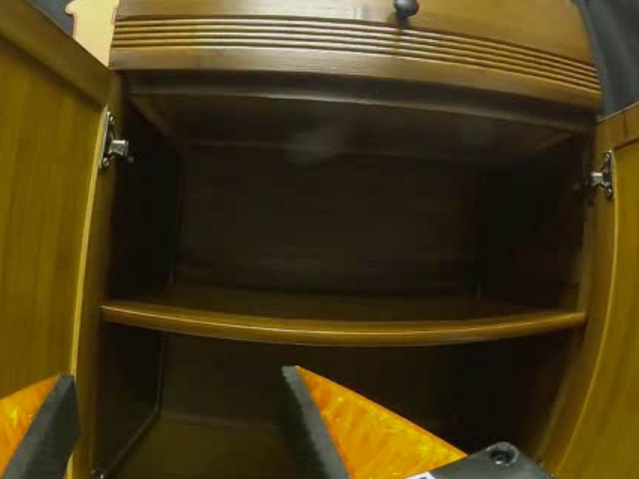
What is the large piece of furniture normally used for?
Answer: It is normally used for storing things behind its doors.
How much distance separates the camera from the surface at (454, 384)? Spell it out.
Answer: Thirty inches.
Looking at this photo, what's the depth of the surface at (70, 63)? Spell it out.
Answer: Thirteen inches.
Of the surface at (468, 433) and the wooden shoe cabinet near (356, 29), which has the smaller depth?
Answer: The wooden shoe cabinet near (356, 29).
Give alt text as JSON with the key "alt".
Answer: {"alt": "Open wooden cabinet with an empty shelf, seen between orange and black gripper fingers"}
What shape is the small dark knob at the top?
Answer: Rounded
At what distance from the camera does the surface at (79, 27) appear? Spell it out.
Answer: Thirty-five inches.
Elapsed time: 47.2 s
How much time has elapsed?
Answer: 47.2 s
